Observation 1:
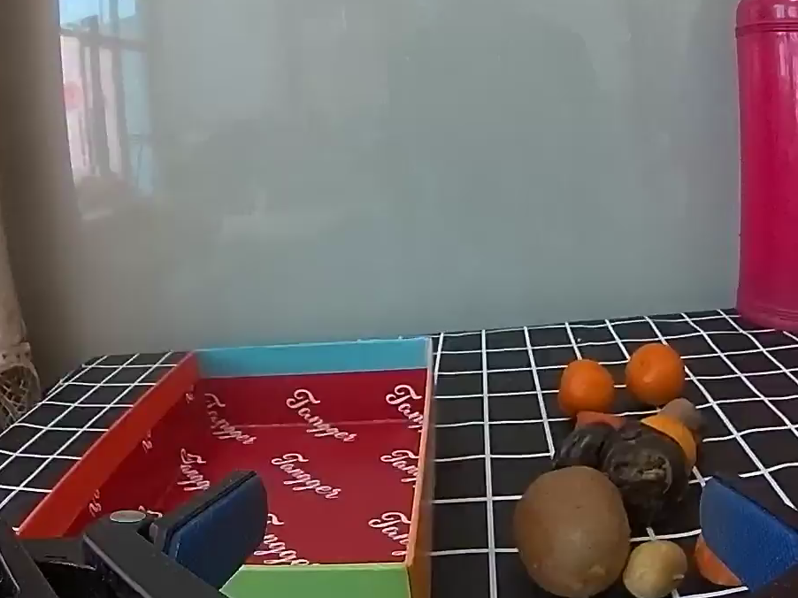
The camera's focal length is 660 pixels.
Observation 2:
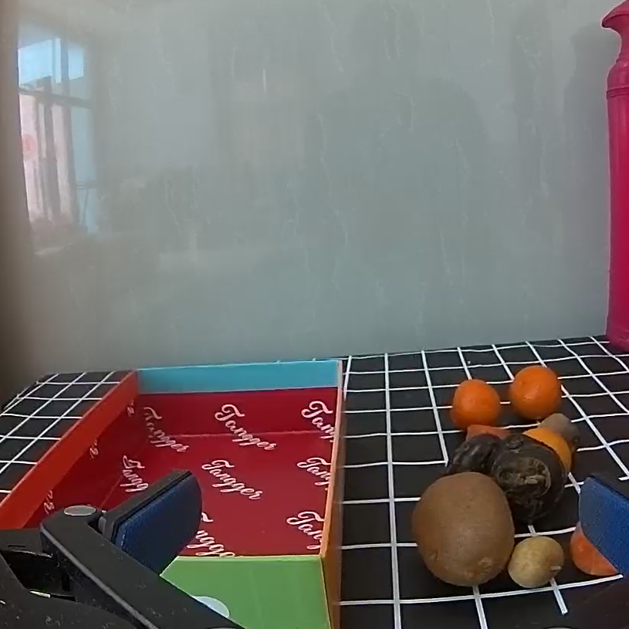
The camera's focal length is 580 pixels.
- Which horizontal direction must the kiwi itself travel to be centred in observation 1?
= left
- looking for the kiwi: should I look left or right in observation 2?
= right
